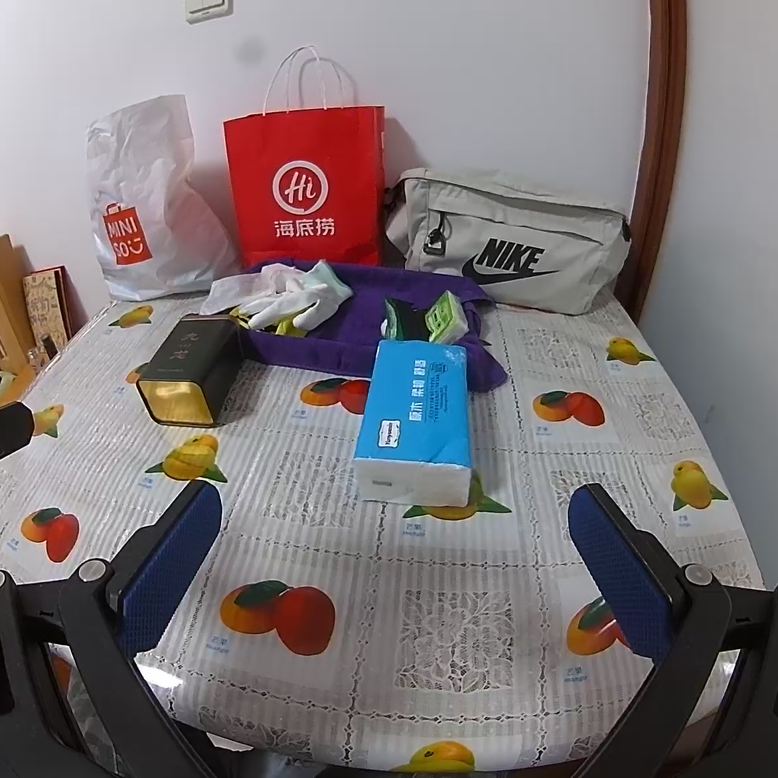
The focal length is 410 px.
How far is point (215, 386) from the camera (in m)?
0.384
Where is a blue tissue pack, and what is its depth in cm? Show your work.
Position in the image: (417, 413)
Edges: (362, 416), (470, 429)
Size in pixels = sqrt((470 - 362)**2 + (429 - 416)**2) = 109 px
Actual size ~ 8.7 cm
Distance from the camera = focal length * actual size / size in pixels = 410 * 8.7 / 109 = 32.7 cm
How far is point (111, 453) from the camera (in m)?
0.344
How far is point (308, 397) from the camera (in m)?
0.427
